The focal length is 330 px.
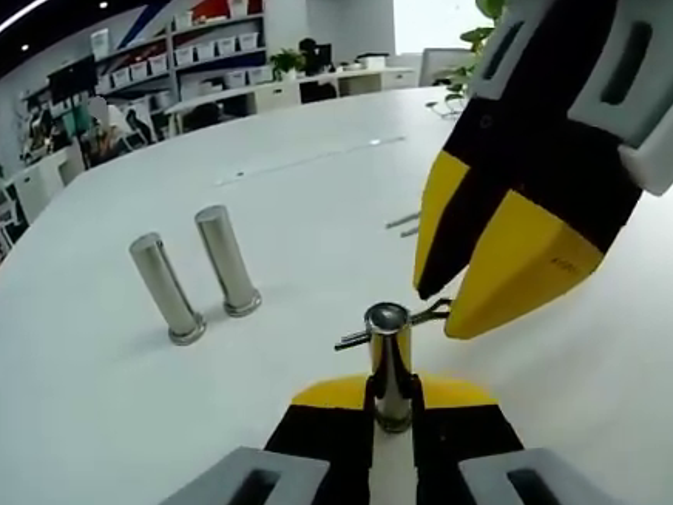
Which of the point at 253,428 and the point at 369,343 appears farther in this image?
the point at 253,428

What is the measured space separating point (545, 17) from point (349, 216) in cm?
22.7

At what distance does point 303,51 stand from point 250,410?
3.67m

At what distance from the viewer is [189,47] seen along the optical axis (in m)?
3.81

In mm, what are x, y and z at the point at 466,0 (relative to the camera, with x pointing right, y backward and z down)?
(1188, -2319, -2475)

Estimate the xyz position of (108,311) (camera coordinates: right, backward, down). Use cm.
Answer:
(-18.1, -20.9, 4.8)

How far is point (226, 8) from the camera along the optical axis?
3874 millimetres

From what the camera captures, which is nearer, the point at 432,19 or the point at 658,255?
the point at 658,255

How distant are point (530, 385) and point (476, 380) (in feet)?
0.09

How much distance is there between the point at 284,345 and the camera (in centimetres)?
16.9

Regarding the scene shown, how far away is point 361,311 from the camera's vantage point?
0.602ft

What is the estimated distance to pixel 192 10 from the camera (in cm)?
370.0

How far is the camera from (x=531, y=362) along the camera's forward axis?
5.18 inches

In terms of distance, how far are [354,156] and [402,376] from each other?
363 millimetres

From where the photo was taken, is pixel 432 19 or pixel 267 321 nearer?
pixel 267 321

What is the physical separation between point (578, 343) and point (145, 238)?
0.23 m

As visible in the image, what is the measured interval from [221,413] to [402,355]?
3.79 inches

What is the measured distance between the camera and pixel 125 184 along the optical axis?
50.3cm

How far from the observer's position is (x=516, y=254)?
2.66 inches

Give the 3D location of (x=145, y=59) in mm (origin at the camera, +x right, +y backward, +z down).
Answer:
(-2979, -3640, -2734)

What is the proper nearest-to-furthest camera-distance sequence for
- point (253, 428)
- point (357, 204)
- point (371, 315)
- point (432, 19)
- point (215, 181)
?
point (371, 315) < point (253, 428) < point (357, 204) < point (215, 181) < point (432, 19)

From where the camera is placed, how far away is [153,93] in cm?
388.8

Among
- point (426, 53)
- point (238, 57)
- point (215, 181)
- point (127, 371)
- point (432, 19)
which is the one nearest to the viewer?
point (127, 371)
